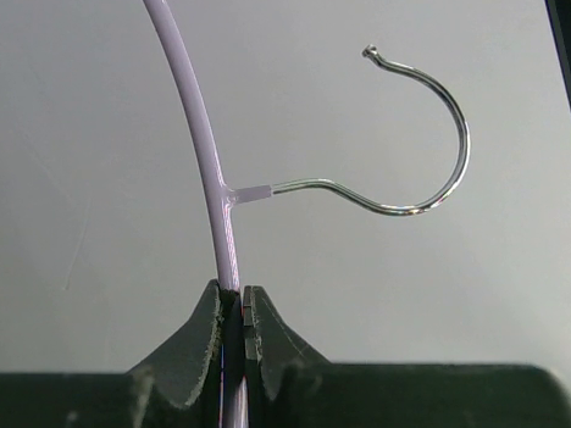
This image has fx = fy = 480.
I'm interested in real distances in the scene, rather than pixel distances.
Measured point to point, pixel (323, 217) and pixel (538, 46) are 30.3 cm apart.
The distance between the lens and pixel (449, 211) is 56.5 cm.
The estimated depth of pixel (9, 98) from the camera is 52.0 cm.
The distance of pixel (449, 211) from pixel (17, 301) is about 51.8 cm.
The estimated depth of pixel (521, 157) from the camera is 56.6 cm.
Seen from the camera, pixel (17, 301) lies at a depth of 54.3 cm.
